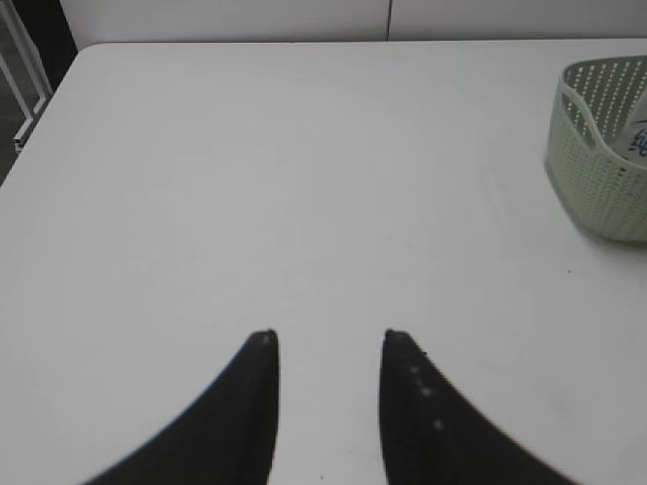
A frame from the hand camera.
camera-to-basket at (605, 165) distance:
0.375 meters
pixel (454, 292)/pixel (140, 56) farther from lens:
Pixel (140, 56)
pixel (6, 116) distance from viewpoint:
1.665 meters
